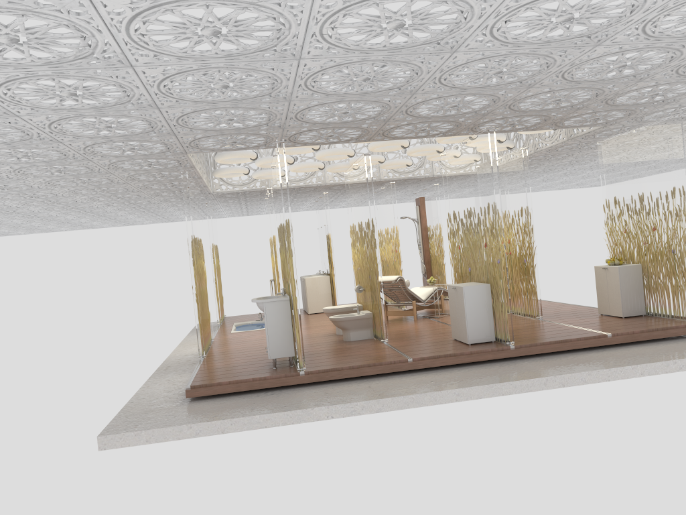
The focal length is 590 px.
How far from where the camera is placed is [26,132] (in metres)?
5.99

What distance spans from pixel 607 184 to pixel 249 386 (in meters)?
6.14

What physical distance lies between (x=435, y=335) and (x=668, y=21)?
195 inches

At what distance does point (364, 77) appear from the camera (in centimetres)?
519

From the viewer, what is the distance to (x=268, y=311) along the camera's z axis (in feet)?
22.8

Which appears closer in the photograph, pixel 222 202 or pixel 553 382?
pixel 553 382

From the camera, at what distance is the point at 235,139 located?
728cm

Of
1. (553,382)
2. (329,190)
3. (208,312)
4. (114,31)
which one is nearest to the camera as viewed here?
(114,31)

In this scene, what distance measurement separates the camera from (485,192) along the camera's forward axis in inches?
286

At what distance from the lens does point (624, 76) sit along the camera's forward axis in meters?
5.99

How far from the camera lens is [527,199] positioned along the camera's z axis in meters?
9.05

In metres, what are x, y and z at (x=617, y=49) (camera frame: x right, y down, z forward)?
(2.35, -1.78, 5.09)

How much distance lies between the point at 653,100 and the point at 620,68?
2.04 meters

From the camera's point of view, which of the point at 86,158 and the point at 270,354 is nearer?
the point at 270,354

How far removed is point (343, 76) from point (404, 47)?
75cm

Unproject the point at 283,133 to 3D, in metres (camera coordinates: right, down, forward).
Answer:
(-0.72, -1.50, 7.23)

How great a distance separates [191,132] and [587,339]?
5.25 meters

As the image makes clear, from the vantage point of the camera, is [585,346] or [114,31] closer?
[114,31]

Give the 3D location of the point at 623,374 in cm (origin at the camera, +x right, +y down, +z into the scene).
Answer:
(291, 121, 617)

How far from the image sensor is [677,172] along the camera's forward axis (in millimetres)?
7497

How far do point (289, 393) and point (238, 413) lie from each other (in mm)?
779

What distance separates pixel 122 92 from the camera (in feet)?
16.2

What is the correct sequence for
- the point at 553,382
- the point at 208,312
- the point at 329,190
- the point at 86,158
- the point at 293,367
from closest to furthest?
1. the point at 553,382
2. the point at 293,367
3. the point at 86,158
4. the point at 208,312
5. the point at 329,190
